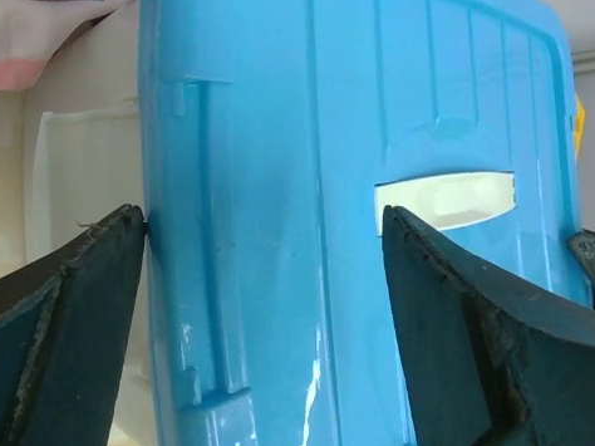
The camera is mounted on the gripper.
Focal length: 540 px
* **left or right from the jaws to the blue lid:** right
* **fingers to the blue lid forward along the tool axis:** 0.077 metres
